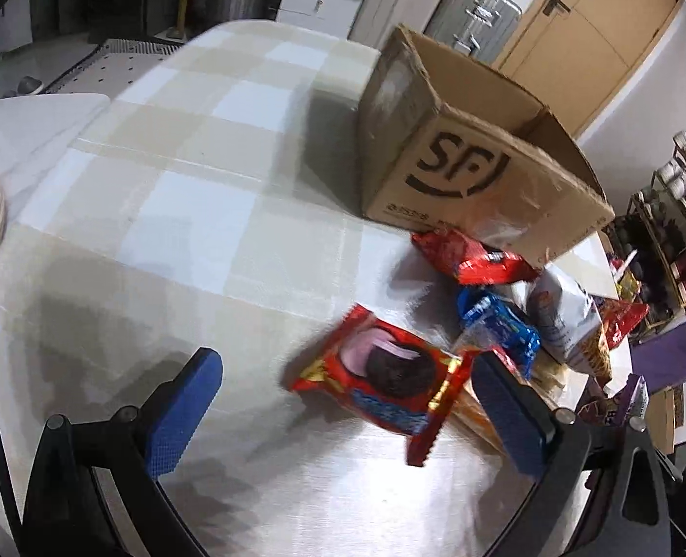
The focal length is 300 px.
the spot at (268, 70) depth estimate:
30.4 cm.
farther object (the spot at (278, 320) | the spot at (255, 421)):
The spot at (278, 320).
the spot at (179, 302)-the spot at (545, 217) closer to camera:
The spot at (179, 302).
